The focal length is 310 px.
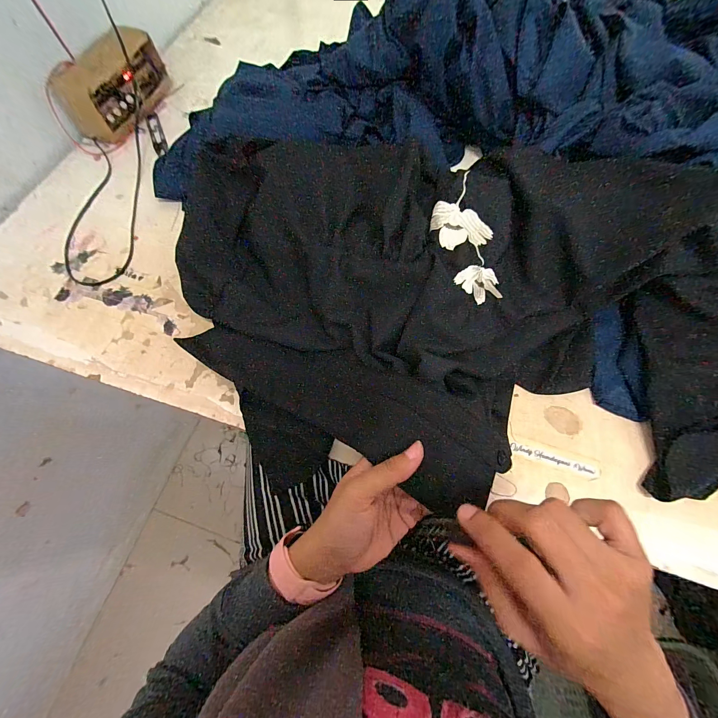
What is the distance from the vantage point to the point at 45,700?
0.792 metres

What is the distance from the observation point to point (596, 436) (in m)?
0.345

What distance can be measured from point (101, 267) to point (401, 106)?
1.654 ft

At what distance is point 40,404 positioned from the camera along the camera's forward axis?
0.611 metres

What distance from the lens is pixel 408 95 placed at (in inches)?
18.99

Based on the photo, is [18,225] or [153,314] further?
[18,225]

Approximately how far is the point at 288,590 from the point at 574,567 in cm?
20.6

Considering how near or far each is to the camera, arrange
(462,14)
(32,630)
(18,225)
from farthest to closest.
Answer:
1. (32,630)
2. (18,225)
3. (462,14)

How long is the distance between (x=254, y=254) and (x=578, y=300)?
38.9 centimetres

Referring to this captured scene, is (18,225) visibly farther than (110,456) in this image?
No

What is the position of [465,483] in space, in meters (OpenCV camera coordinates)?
(0.087, 0.101, 0.254)

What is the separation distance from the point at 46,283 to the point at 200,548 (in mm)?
862

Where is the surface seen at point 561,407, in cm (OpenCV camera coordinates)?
(23.3, 5.6, 35.8)

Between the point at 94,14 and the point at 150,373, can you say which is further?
the point at 94,14

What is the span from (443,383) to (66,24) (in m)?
0.782

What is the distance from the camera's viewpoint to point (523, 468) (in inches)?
13.18

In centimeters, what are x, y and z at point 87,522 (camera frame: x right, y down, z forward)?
(-70.2, 42.2, 80.5)

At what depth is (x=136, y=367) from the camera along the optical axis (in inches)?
15.27

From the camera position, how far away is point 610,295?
354mm

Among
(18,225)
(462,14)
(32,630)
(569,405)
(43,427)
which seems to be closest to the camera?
(569,405)

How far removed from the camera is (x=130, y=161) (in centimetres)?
50.4

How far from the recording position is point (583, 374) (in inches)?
14.26

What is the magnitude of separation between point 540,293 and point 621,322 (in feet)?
0.313
